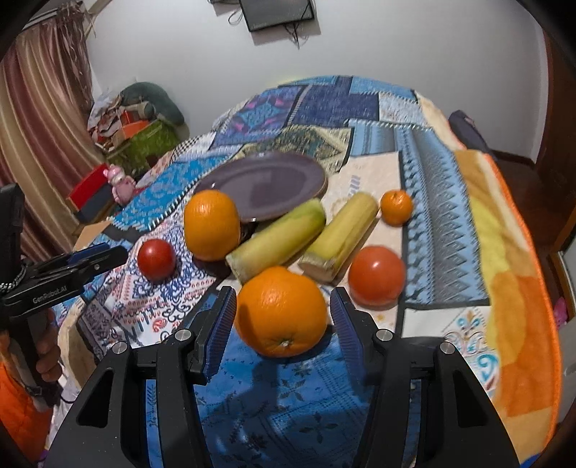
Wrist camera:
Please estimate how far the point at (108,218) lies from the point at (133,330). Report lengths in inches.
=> 34.7in
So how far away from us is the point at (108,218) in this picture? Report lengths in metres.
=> 0.759m
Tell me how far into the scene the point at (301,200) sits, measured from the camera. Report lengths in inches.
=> 10.2in
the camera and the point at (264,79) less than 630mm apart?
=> no
